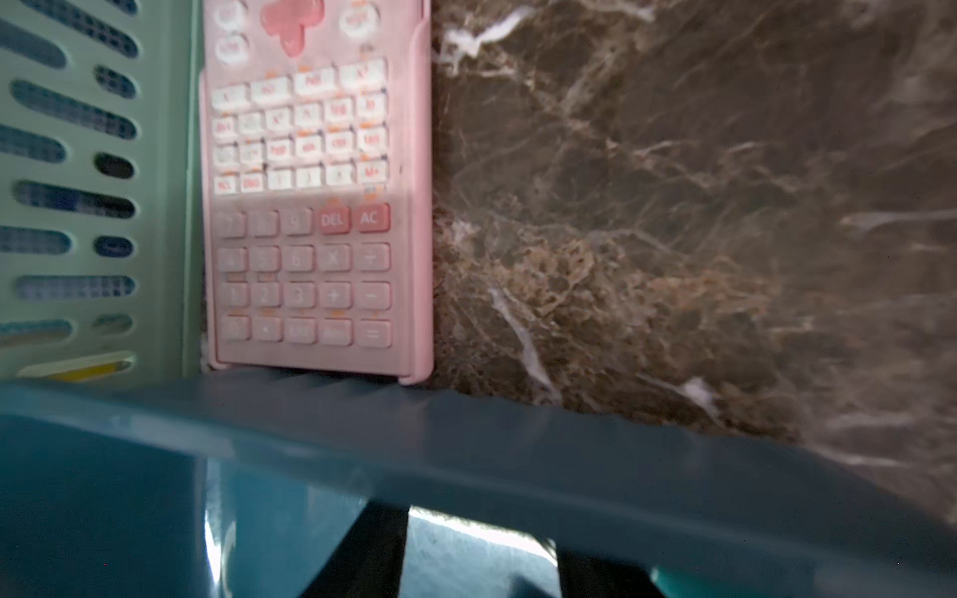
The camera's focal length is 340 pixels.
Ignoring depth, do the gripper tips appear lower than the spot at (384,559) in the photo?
no
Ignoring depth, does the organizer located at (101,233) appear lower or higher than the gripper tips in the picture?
higher
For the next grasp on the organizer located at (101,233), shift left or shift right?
left
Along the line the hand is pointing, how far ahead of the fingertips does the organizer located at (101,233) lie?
4.2 centimetres
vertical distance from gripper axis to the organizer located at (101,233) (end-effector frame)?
5.7 centimetres up
